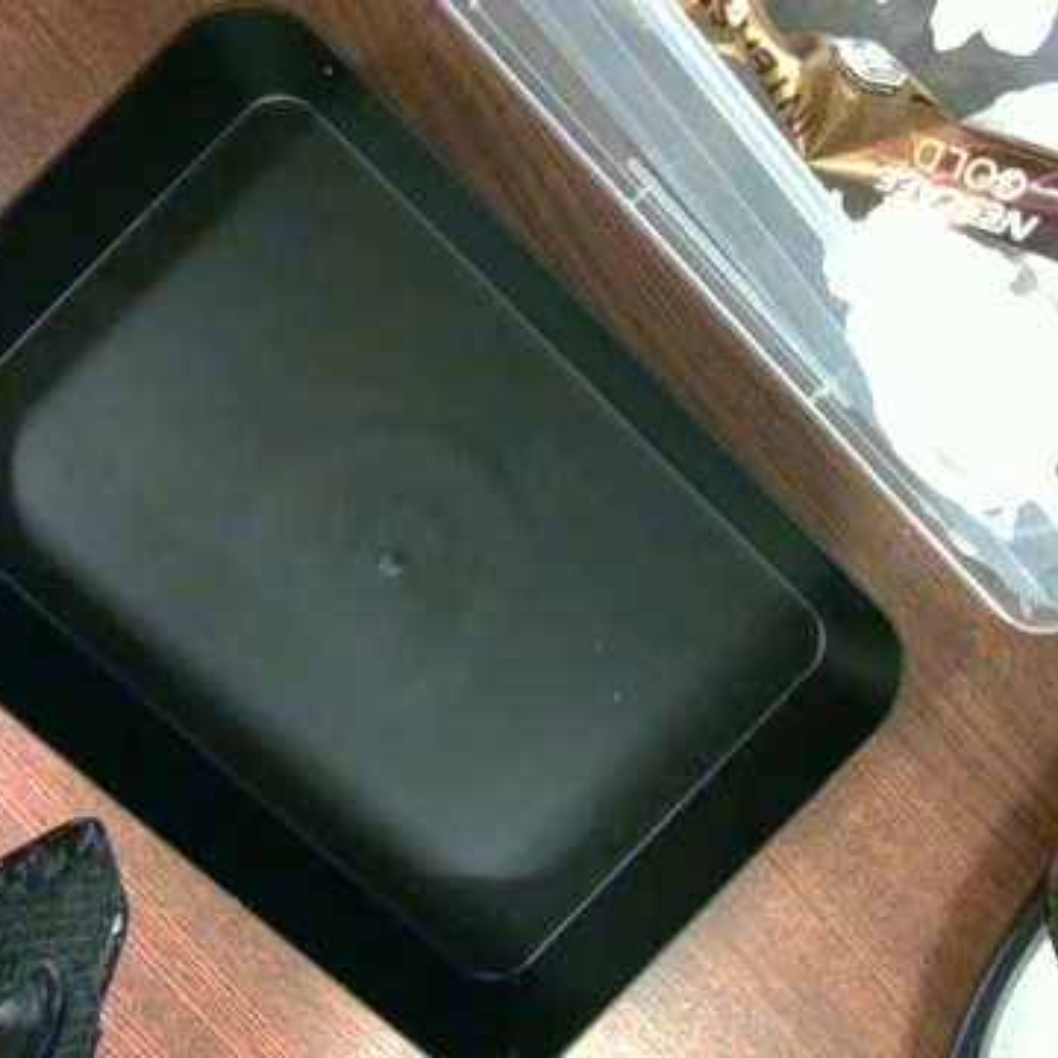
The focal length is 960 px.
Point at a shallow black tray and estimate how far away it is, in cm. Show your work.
Position in the image: (248, 465)
Endpoints: (116, 797), (591, 322)
Size in pixels = √((591 - 116)² + (797 - 322)²) = 672 px
True size ≈ 19.4 cm
Distance = focal length · true size / size in pixels = 960 · 19.4 / 672 = 27.7 cm
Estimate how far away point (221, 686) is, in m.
0.297
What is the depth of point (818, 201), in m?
0.205
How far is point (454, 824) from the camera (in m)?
0.311
